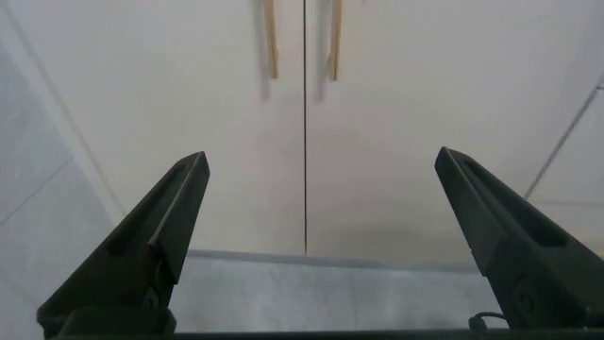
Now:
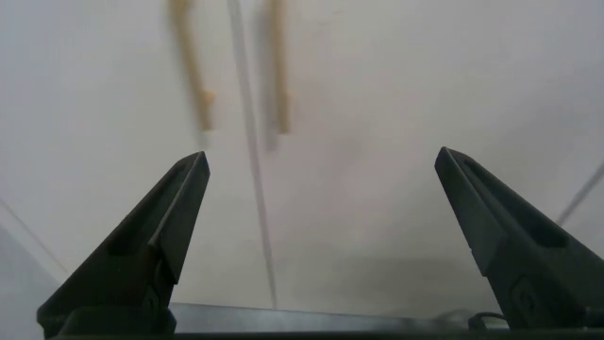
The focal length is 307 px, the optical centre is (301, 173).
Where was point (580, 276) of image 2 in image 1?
on the gripper
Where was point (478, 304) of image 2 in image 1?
hidden
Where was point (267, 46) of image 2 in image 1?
out of view
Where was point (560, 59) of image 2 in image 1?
out of view
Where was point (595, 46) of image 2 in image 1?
out of view
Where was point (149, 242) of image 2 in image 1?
on the gripper
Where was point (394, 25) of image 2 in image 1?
out of view
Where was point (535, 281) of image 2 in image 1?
on the gripper
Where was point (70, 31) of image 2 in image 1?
out of view
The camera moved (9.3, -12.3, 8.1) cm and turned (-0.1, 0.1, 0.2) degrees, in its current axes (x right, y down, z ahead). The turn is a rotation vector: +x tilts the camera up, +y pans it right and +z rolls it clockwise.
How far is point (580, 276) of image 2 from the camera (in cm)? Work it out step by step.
In image 1: it moves with the camera, so can't triangulate
Estimated depth ≈ 6.6 cm
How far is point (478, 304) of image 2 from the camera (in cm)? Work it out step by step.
In image 1: hidden, so can't triangulate
Estimated depth ≈ 55.6 cm
